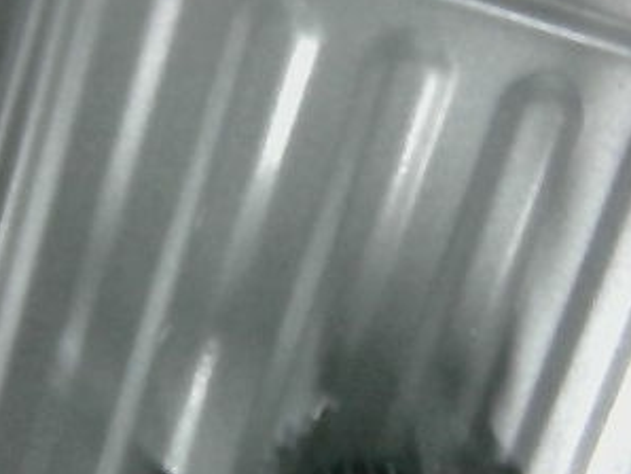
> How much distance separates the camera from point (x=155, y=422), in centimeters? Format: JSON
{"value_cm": 14.8}
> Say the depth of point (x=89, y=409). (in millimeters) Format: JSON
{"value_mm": 147}
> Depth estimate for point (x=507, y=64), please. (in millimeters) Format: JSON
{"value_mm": 141}
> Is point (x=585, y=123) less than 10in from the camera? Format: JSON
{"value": true}
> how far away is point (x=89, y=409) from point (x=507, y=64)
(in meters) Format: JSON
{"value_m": 0.079}
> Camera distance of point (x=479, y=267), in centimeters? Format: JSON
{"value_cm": 14.7}
